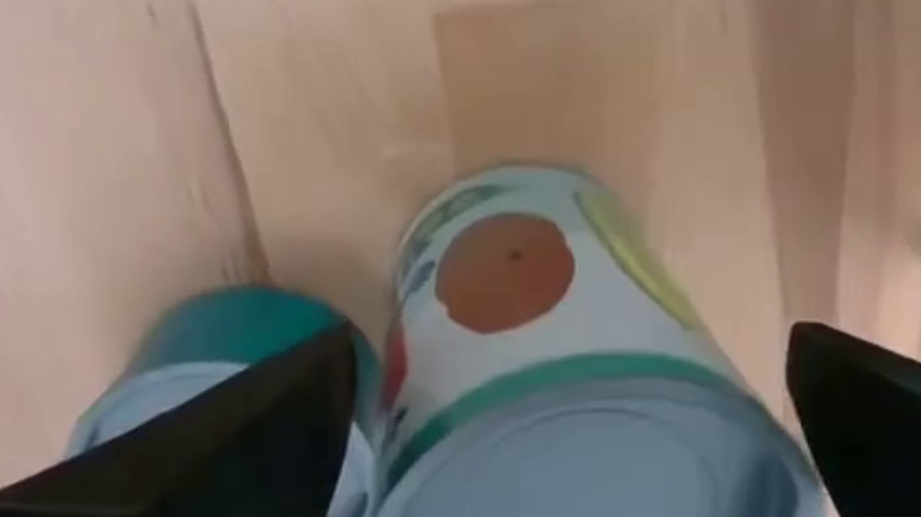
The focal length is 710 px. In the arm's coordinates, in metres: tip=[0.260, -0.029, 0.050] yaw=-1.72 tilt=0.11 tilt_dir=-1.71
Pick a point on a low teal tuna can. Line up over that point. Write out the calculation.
Low teal tuna can: pixel (234, 328)
Where the gripper would land: (534, 213)
Gap right in the image ≈ -0.065 m
Gap up in the image ≈ -0.017 m
Image right, in the arm's axes = (cos(yaw), sin(yaw)) = (cos(-1.72), sin(-1.72)) = (-0.149, -0.989)
Image up, in the arm's axes = (-sin(yaw), cos(yaw)) = (0.989, -0.149)
Move = gap right × image right + gap up × image up = -0.065 × (-0.149, -0.989) + (-0.017) × (0.989, -0.149) = (-0.007, 0.067) m
New position = tip + move = (0.260, -0.029) + (-0.007, 0.067) = (0.253, 0.038) m
Distance to move = √((-0.007)² + 0.067²) = 0.067 m
Lined up to begin with (within 0.02 m)? 0.067 ≥ 0.02, so no
